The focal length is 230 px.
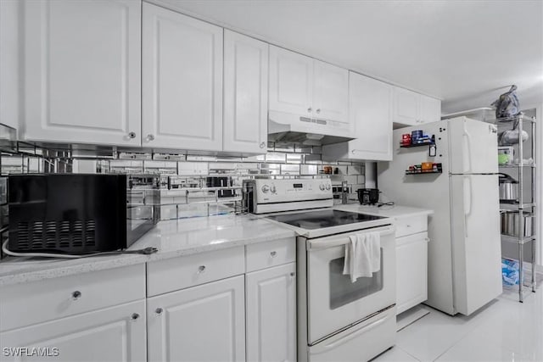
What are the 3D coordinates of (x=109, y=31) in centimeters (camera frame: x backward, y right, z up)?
(-123, -86, 79)

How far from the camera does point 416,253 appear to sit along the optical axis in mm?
2059

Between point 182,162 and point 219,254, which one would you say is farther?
point 182,162

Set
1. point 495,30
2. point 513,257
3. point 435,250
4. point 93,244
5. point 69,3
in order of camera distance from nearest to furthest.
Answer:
point 93,244, point 69,3, point 495,30, point 435,250, point 513,257

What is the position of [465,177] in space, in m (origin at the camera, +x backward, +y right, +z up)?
(-2.00, 1.66, 0.03)

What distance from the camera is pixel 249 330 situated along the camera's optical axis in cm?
123

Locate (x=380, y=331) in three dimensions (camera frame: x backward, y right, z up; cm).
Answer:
(-162, 76, -105)

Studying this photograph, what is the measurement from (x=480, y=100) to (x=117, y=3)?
3924 millimetres

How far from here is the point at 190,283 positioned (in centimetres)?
109

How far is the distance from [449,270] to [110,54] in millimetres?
2969

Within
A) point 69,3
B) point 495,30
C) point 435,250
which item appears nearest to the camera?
point 69,3

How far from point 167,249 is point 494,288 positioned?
2.96m

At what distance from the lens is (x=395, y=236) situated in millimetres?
1880

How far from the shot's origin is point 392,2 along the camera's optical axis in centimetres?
134

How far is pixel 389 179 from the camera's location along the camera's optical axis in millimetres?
2580

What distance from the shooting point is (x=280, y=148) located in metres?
2.21

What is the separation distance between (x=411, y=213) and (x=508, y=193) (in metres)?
1.62

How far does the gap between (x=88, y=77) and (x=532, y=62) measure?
335cm

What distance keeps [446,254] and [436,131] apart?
112cm

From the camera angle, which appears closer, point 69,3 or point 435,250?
point 69,3

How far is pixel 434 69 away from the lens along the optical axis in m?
2.14

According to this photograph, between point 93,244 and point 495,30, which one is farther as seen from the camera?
point 495,30

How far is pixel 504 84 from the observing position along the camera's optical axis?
2.47 m
